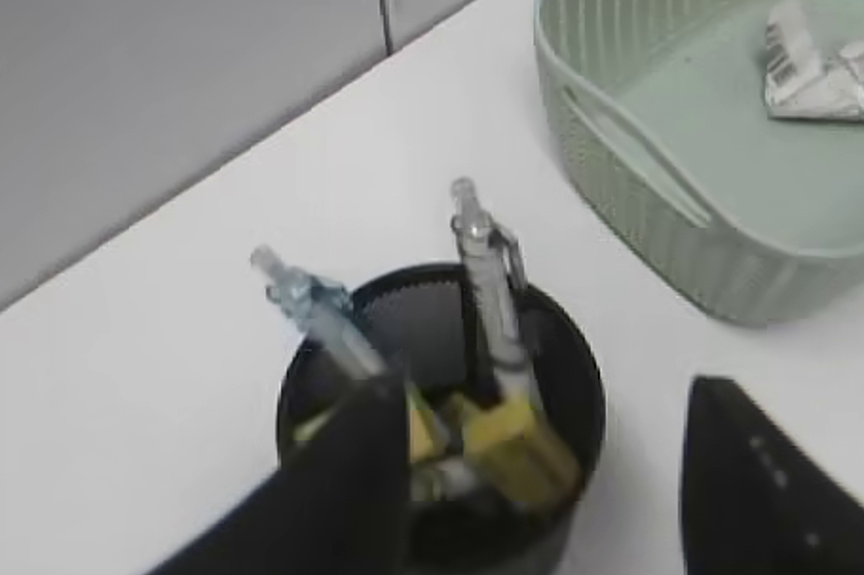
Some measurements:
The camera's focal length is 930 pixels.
Operator: I need to center on the basket at <676, 133>. Shift left or right? Tell me briefly.
Robot: Looks like right.
Operator: Tell the distance of the fingers tips to the yellow eraser at <521, 448>. Tell me briefly.
Robot: 119 mm, roughly.
Operator: How far away is the waste paper at <857, 65> from the hand's fingertips? Tell me briefly.
Robot: 321 mm, roughly.
